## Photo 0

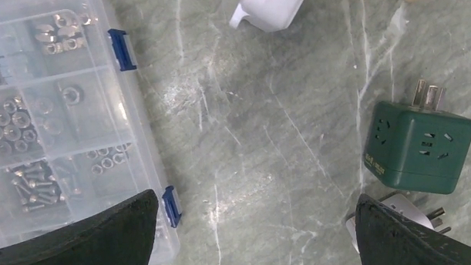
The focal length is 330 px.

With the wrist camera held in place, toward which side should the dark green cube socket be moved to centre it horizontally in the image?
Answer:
left
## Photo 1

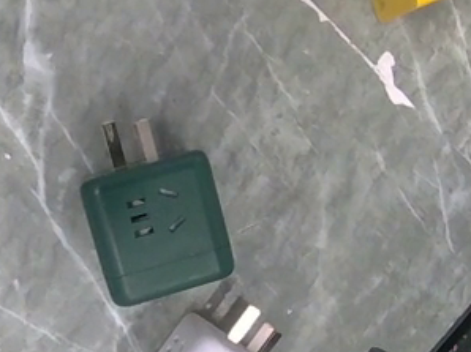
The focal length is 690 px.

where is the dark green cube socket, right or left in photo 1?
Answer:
left
